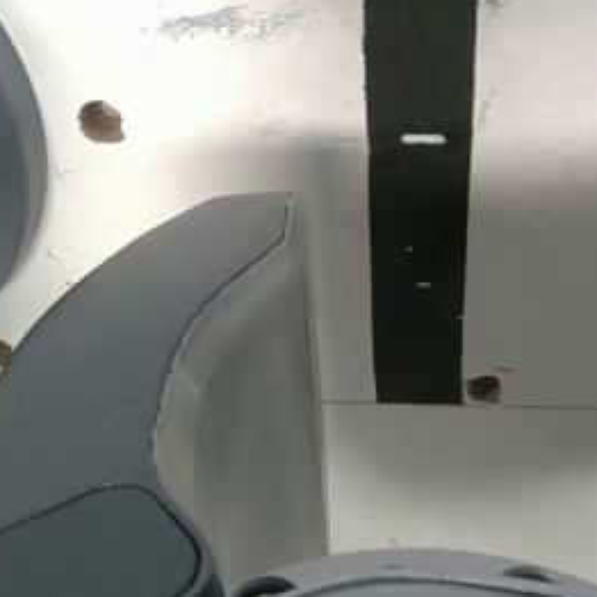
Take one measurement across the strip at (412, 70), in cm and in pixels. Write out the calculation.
Actual span ≈ 2.0 cm
Endpoints: (365, 70), (475, 70)
Span in the image = 475 - 365 = 110 px
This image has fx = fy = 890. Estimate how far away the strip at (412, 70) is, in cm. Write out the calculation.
Depth = focal length · actual span / span in the image = 890 · 2.0 / 110 = 16.2 cm
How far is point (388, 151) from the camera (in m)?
0.172
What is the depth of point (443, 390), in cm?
20.6
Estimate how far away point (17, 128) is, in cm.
16.8
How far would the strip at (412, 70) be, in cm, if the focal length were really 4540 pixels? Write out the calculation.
Depth = focal length · actual span / span in the image = 4540 · 2.0 / 110 = 82.5 cm
